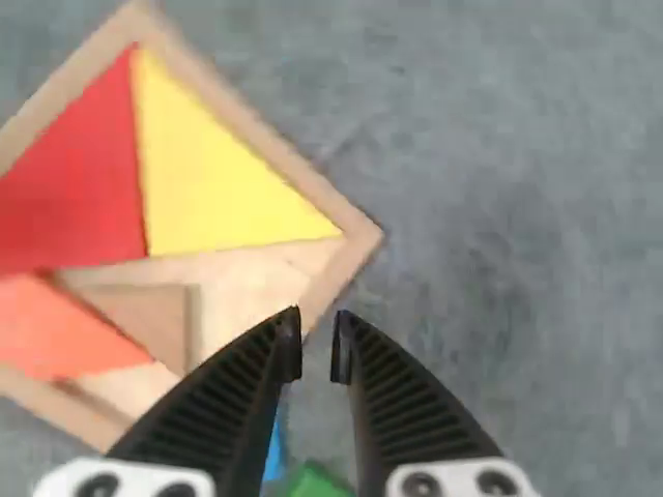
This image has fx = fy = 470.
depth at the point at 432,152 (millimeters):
197
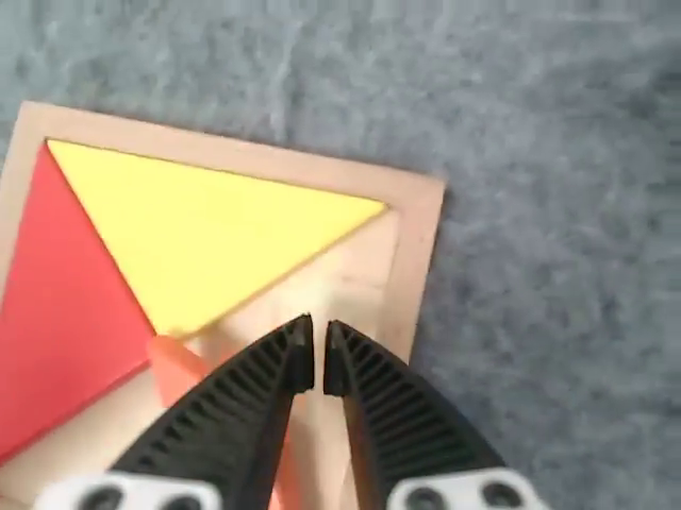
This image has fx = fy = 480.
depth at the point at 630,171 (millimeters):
126
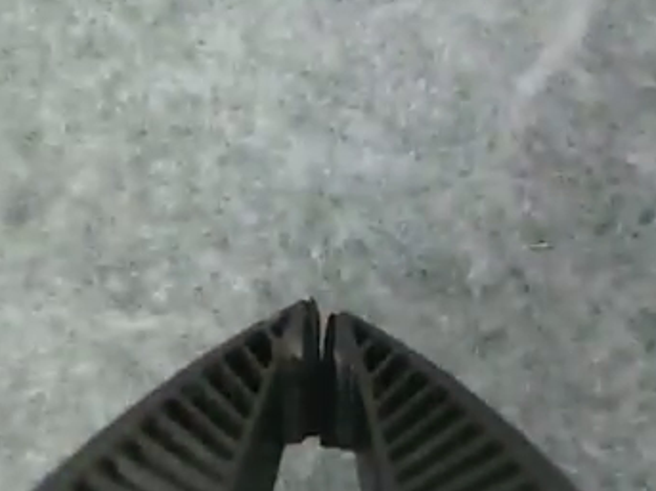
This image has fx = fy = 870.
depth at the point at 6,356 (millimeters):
137
